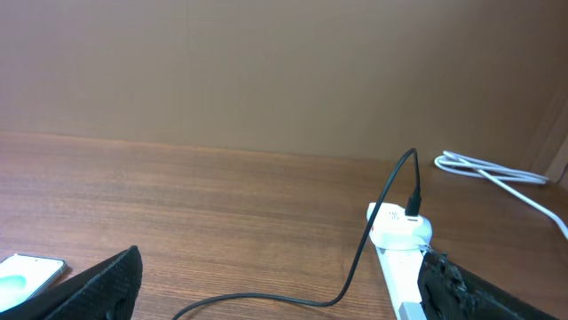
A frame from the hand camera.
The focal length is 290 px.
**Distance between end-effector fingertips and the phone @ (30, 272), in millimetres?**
Distance is 348 millimetres.

